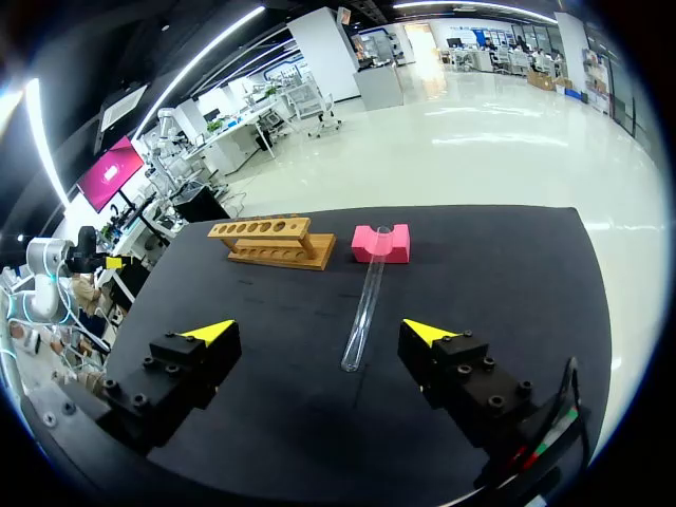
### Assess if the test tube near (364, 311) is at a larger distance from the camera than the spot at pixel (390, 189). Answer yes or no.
No

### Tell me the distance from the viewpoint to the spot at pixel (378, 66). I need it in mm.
Approximately 2788mm.

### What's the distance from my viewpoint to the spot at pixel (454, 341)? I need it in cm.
Around 7.0cm.

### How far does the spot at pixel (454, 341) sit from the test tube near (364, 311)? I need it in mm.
They're about 218mm apart.

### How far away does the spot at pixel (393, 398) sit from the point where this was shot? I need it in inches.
7.6in, roughly.

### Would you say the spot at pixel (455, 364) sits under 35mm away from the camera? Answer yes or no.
No

